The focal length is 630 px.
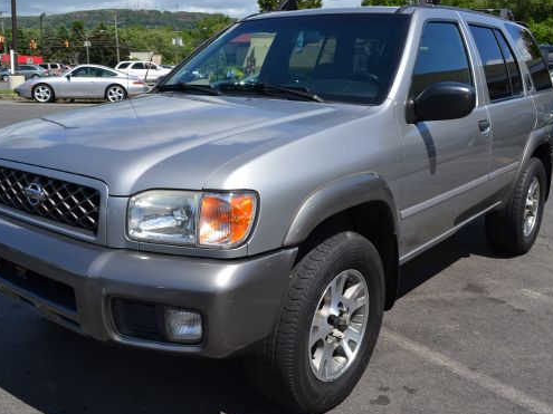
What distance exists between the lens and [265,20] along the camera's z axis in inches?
164

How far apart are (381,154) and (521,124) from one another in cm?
212

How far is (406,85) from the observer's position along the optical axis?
331cm

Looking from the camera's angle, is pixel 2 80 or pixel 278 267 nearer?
pixel 278 267

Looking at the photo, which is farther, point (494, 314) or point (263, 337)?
point (494, 314)

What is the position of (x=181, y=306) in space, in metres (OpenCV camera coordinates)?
(-0.34, 0.35, 2.24)

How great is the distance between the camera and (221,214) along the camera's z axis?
2.30 m

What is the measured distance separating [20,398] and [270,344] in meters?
1.29

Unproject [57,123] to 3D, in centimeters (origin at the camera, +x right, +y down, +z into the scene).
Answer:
(-110, -42, 312)

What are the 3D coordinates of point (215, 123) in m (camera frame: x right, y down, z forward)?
(-0.28, -0.38, 2.88)

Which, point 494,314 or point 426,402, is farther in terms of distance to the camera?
point 494,314

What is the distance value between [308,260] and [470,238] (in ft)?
12.0

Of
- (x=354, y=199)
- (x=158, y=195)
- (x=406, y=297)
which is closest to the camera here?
(x=158, y=195)

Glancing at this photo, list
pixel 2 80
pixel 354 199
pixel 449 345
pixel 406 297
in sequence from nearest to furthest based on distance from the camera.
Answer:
1. pixel 354 199
2. pixel 449 345
3. pixel 406 297
4. pixel 2 80

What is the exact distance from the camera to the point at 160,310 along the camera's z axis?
2.30 meters

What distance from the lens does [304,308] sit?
8.19 ft

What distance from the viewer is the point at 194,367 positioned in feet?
10.8

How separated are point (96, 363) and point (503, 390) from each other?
2.03 m

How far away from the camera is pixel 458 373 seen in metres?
3.29

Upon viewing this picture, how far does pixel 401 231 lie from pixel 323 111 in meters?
0.75

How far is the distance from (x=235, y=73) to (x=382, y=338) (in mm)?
1777

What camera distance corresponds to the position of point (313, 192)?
255 cm

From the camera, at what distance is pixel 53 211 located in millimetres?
2571
